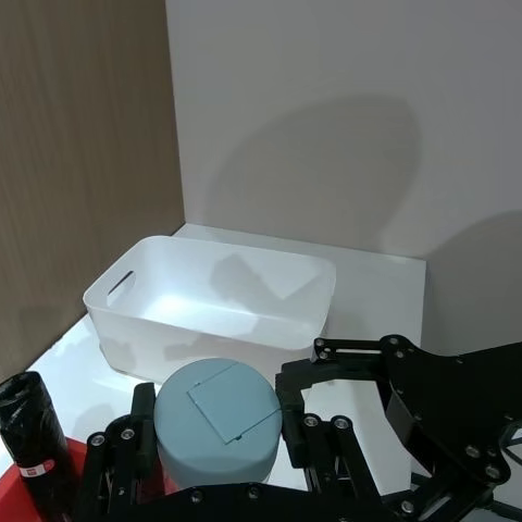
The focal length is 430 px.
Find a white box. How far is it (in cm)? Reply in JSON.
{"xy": [178, 301], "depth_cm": 70.8}
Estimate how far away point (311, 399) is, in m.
0.527
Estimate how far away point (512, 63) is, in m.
0.581
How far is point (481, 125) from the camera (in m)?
0.631
